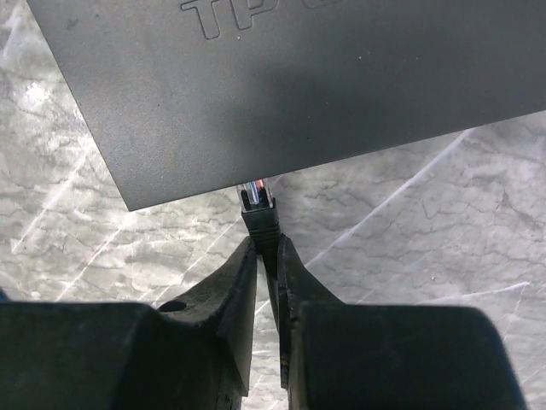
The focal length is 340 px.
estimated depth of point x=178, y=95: 10 cm.
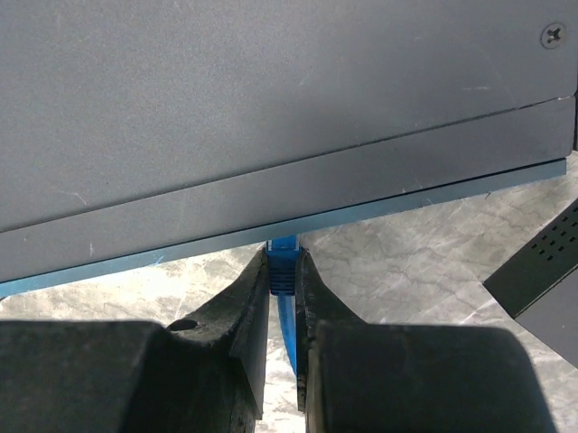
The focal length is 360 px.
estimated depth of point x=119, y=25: 8 cm.
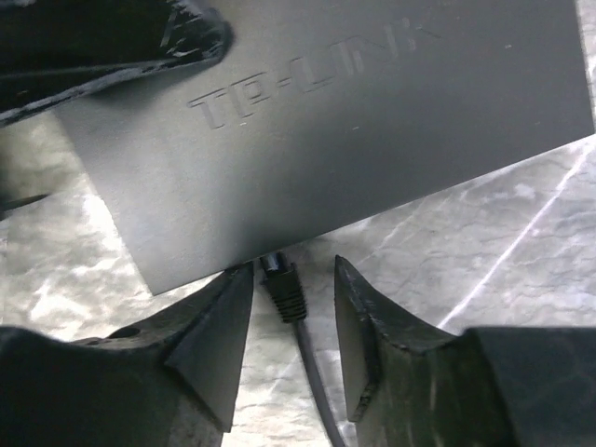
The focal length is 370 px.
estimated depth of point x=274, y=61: 11 cm.
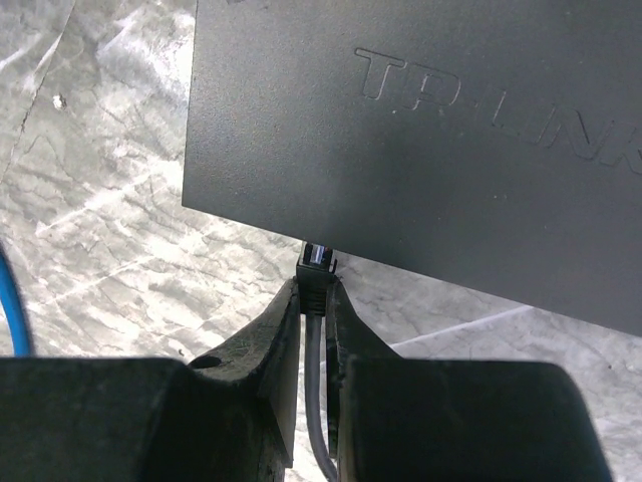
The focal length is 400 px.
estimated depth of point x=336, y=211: 11 cm.
